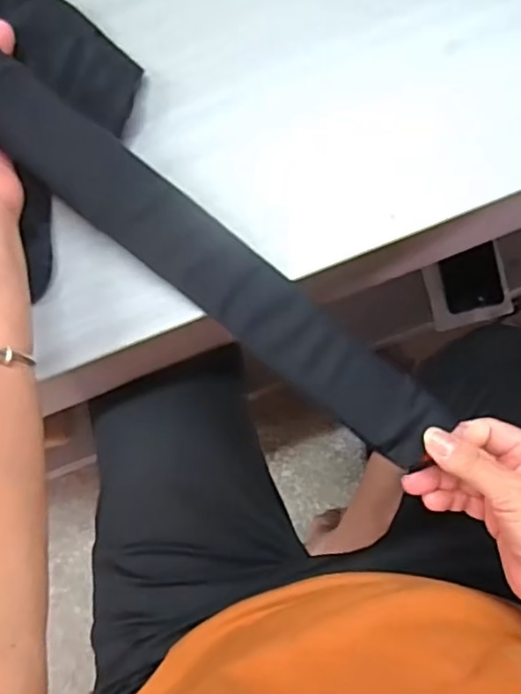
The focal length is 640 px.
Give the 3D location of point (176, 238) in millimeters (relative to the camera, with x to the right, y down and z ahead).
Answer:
(-49, -63, 401)

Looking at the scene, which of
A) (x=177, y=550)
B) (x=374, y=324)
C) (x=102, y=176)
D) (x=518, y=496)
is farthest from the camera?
(x=374, y=324)

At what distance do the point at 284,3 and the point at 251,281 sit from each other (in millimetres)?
175

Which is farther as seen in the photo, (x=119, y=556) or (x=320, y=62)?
(x=119, y=556)

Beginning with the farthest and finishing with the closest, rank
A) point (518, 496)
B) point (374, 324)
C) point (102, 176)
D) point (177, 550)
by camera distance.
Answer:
point (374, 324) → point (177, 550) → point (102, 176) → point (518, 496)

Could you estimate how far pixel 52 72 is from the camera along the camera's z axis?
0.427 m

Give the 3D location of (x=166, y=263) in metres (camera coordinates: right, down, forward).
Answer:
(-0.056, -0.049, 0.406)

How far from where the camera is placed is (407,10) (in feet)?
1.390

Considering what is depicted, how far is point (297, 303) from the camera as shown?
40.2 centimetres

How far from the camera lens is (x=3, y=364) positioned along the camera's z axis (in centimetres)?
33.6

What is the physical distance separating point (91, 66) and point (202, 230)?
13.0cm

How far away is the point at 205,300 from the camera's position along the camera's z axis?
408mm

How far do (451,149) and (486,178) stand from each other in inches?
1.10

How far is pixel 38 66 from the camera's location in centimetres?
42.6

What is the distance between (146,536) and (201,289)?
0.705 feet

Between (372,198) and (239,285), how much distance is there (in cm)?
10.0

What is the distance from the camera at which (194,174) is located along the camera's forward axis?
0.421 m

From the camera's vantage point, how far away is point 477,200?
408 millimetres

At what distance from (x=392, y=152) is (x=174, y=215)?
0.466 feet

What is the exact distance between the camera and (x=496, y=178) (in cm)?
40.8

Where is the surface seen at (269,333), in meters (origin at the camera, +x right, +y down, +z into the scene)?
(0.007, -0.007, 0.407)

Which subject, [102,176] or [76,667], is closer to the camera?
[102,176]

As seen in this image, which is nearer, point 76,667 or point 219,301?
point 219,301
